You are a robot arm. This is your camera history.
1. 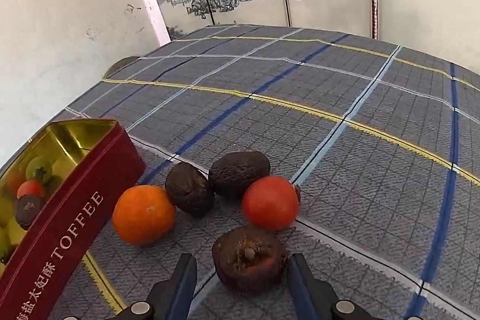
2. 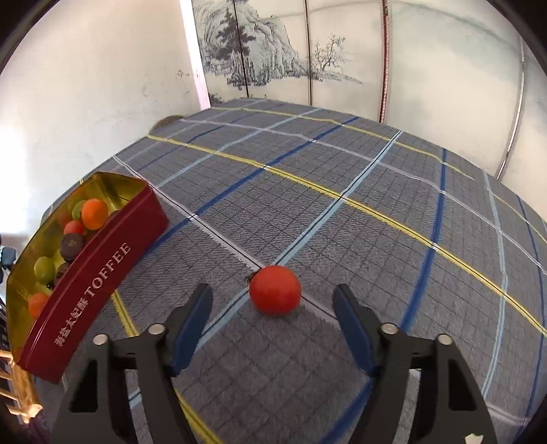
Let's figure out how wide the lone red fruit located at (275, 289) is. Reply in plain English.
Around 3.2 cm, I'd say.
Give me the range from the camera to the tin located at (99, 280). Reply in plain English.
Around 12.9 cm.
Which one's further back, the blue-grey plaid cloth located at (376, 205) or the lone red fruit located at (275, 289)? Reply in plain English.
The blue-grey plaid cloth lies farther out.
